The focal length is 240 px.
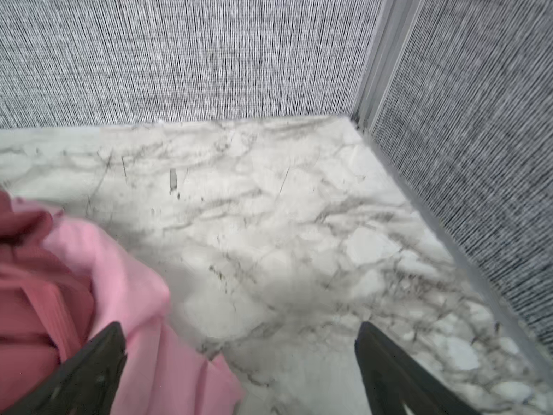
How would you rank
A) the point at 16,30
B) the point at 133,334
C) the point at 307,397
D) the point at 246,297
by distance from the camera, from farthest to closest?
the point at 16,30, the point at 246,297, the point at 307,397, the point at 133,334

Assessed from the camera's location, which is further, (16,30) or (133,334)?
(16,30)

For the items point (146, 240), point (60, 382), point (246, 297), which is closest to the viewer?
point (60, 382)

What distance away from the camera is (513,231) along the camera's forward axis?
283mm

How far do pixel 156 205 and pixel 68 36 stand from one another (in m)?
0.304

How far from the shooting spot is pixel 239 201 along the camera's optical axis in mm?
283

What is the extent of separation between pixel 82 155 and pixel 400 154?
0.500 metres

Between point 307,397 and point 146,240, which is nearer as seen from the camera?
point 307,397

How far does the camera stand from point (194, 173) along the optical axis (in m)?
0.308

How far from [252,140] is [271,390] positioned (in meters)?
0.297

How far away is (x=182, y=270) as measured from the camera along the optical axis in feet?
0.710

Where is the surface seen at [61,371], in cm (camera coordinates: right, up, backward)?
(-6.1, -4.4, -6.1)

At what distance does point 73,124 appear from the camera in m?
0.388

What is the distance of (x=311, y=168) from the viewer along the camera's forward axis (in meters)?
0.337

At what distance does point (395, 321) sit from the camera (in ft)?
0.701

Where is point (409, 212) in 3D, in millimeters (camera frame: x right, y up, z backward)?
(149, -5, -298)

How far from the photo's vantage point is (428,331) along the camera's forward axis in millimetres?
212

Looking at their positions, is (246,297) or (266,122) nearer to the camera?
(246,297)

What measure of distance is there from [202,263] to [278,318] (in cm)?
8.4

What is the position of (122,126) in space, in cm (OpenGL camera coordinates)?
(-26.2, 12.8, -36.5)

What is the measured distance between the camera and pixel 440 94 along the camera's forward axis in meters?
0.346

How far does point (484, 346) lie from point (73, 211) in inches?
15.96

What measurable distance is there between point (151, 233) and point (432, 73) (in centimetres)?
41.4
